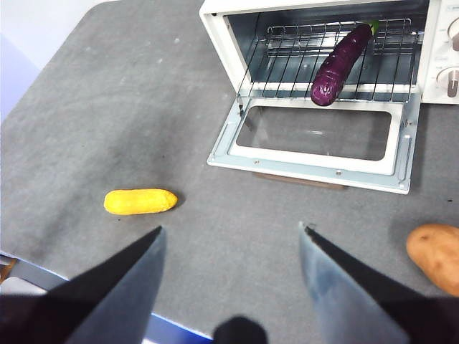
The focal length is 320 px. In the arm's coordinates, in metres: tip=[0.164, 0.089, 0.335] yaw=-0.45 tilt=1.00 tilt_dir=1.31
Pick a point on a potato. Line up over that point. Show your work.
Potato: at (435, 255)
Going straight down, the gripper lands: below the picture
Error right in the picture ≈ 0.146 m
Error up in the picture ≈ 0.077 m
Picture right, in the arm's axes = (cos(yaw), sin(yaw)) = (cos(-0.45), sin(-0.45)) = (0.900, -0.435)
Picture up, in the arm's axes = (-sin(yaw), cos(yaw)) = (0.435, 0.900)
Move = error right × picture right + error up × picture up = 0.146 × (0.900, -0.435) + 0.077 × (0.435, 0.900) = (0.165, 0.006) m
Goal = tip + move = (0.164, 0.089) + (0.165, 0.006) = (0.329, 0.095) m
Distance to move = √(0.165² + 0.006²) = 0.165 m
Already lined up (within 0.02 m)? 0.165 ≥ 0.02, so no
